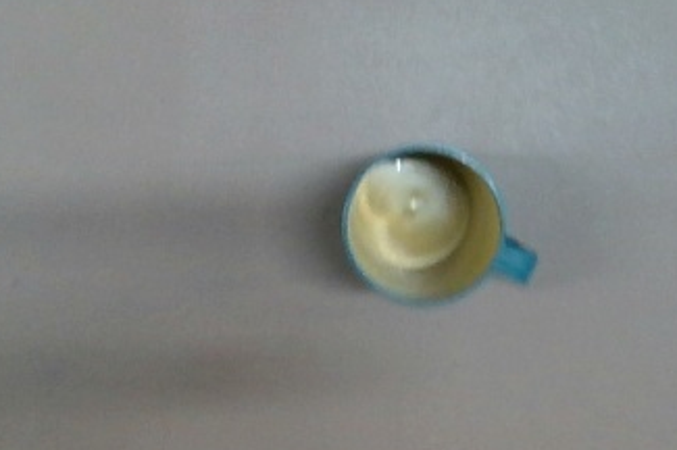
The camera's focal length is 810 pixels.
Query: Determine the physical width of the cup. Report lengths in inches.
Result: 3.8
